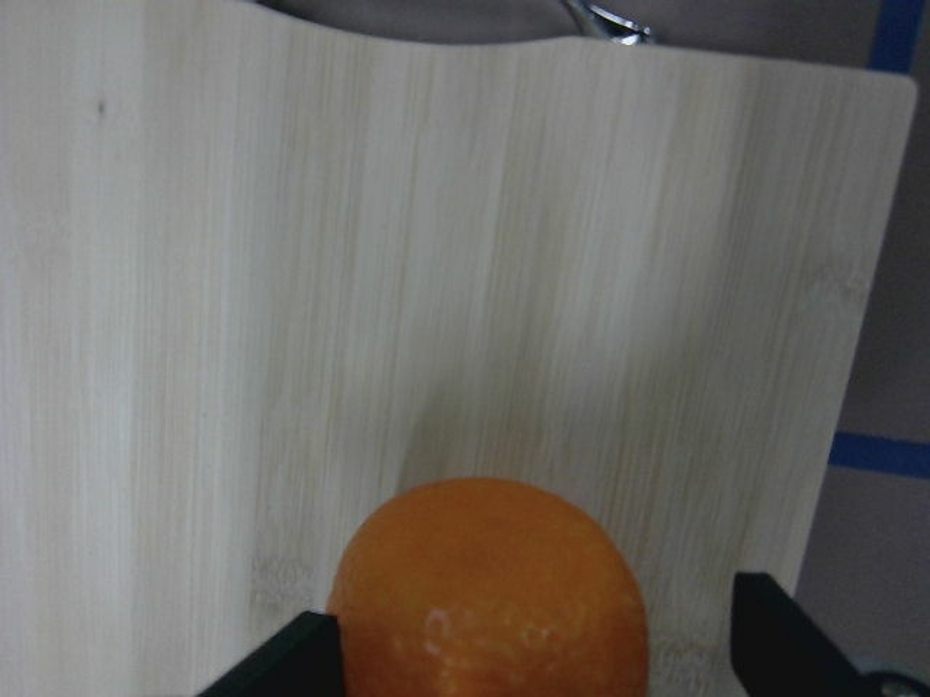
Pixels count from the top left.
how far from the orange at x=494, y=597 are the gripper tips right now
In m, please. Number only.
0.045

